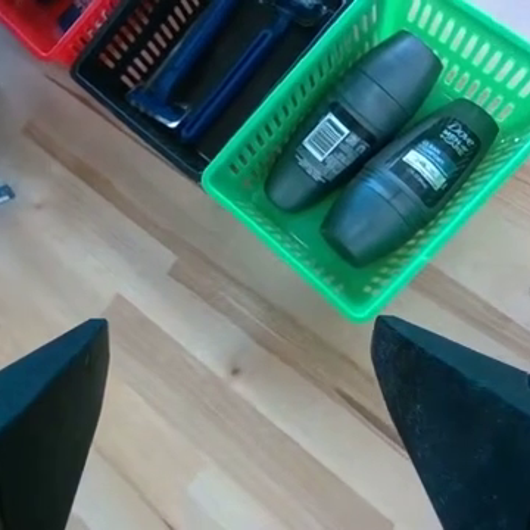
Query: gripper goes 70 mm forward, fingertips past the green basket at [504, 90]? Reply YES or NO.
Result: NO
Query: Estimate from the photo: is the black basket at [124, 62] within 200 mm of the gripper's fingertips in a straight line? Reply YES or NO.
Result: NO
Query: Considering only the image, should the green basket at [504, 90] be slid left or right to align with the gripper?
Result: Left
